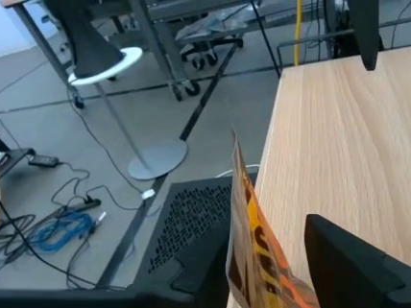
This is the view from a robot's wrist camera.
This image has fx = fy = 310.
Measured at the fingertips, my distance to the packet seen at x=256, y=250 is 1.0 cm.
